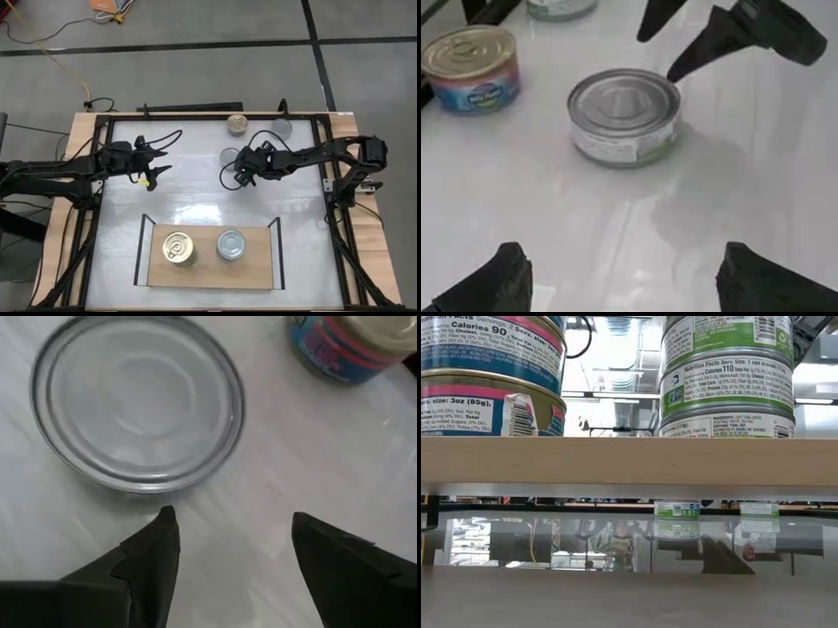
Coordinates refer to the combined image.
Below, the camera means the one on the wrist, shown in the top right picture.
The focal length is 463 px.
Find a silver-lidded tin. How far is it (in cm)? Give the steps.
Location: (622, 114)
Edges: (569, 118), (680, 118)
Size in pixels = 680 - 569 = 111 px
Physical size ≈ 8.4 cm
Distance = focal length * physical size / size in pixels = 463 * 8.4 / 111 = 35.0 cm
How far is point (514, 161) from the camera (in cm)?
37.0
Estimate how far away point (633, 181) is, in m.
0.34
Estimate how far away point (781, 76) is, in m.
0.42
